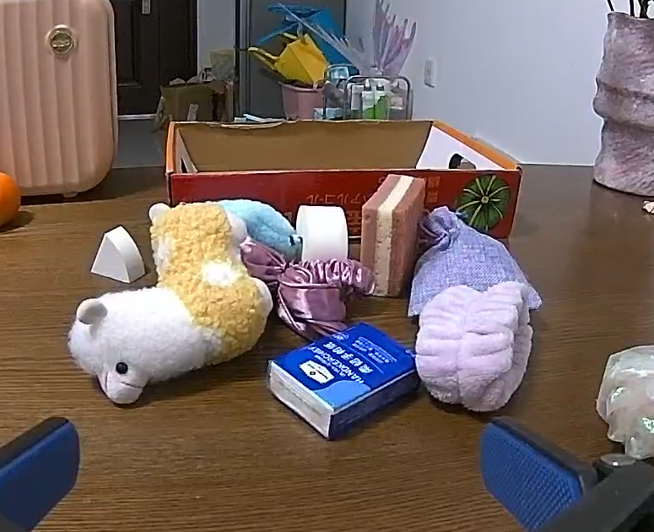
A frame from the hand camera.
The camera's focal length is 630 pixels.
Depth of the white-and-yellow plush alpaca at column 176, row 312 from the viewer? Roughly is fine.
The depth is 35 centimetres.
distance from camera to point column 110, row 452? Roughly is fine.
About 30 centimetres from the camera.
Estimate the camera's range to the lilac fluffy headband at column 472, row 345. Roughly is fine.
Depth: 34 centimetres.
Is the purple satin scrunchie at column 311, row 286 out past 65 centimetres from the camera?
no
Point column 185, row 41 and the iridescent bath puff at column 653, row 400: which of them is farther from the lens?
Point column 185, row 41 is more distant.
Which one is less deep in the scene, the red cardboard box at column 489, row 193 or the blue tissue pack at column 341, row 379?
The blue tissue pack is closer.
